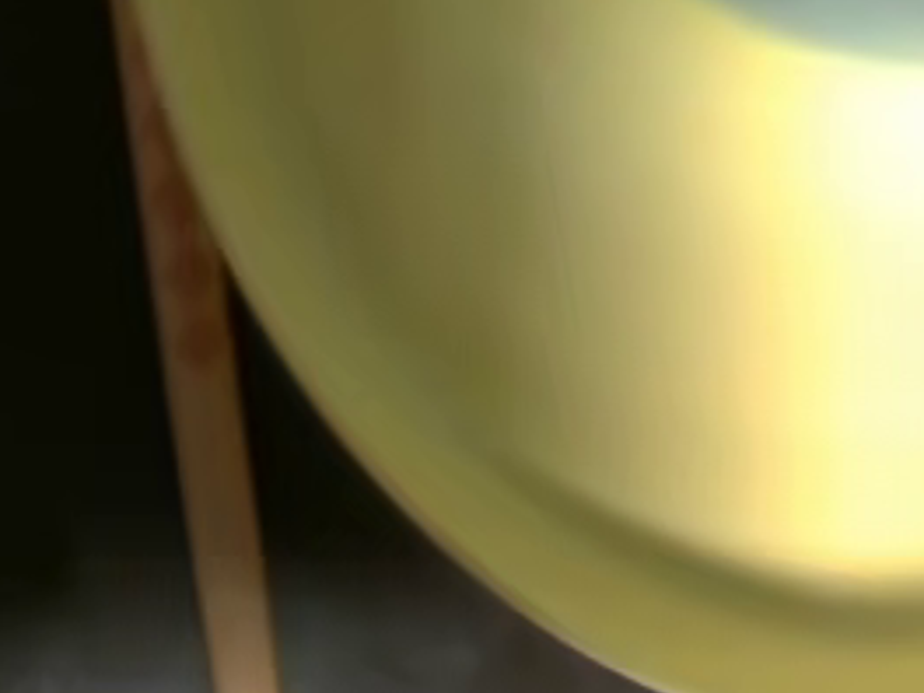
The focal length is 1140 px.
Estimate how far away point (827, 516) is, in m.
0.135
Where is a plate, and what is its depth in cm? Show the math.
Position in the image: (719, 288)
Edge pixels: (645, 680), (794, 39)
Size in the image = √((794 - 645)² + (680 - 39)²) = 658 px
True size ≈ 7.3 cm
Distance from the camera = focal length × true size / size in the image = 1140 × 7.3 / 658 = 12.6 cm
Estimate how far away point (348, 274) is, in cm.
11.8
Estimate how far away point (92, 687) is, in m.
0.127
